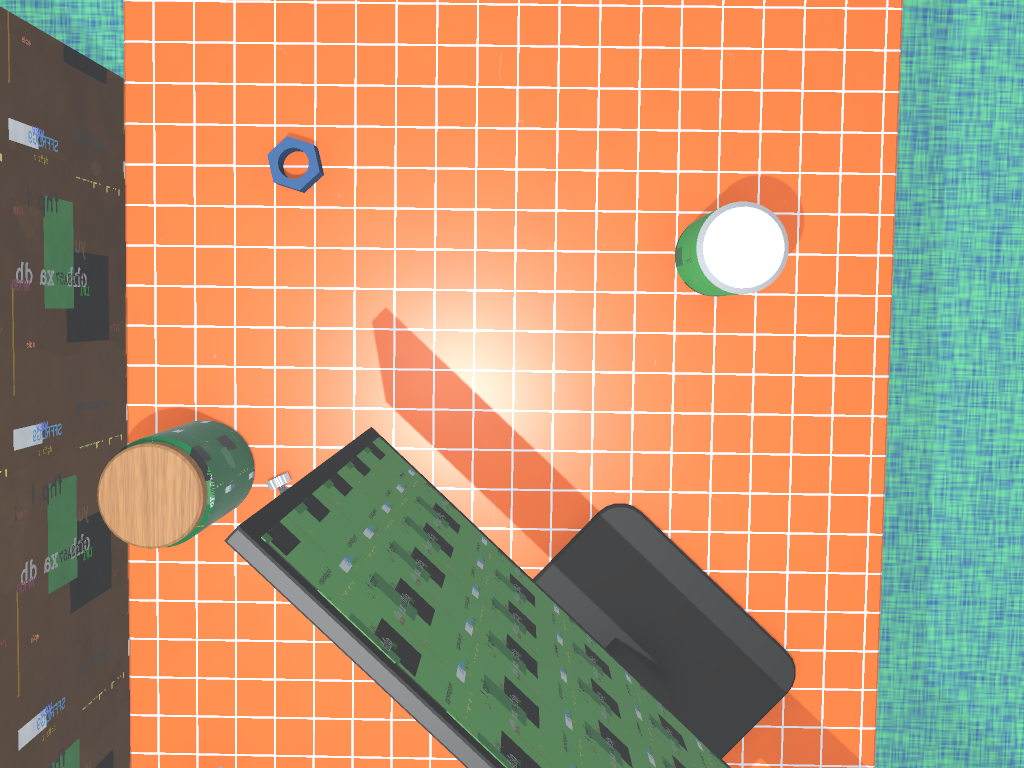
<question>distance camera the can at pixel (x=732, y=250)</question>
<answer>777 mm from the camera.</answer>
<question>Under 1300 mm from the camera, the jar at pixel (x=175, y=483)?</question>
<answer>yes</answer>
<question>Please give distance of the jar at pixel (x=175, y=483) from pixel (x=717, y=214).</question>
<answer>About 429 mm apart.</answer>
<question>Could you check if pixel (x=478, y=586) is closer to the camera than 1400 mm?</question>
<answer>yes</answer>
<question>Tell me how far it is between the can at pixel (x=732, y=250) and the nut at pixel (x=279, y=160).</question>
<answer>roughly 371 mm</answer>
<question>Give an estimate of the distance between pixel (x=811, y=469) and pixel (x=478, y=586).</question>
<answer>About 390 mm apart.</answer>
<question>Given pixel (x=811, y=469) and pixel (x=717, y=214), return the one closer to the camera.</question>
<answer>I'd say pixel (x=717, y=214).</answer>
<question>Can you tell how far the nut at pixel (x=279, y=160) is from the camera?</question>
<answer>882 mm.</answer>
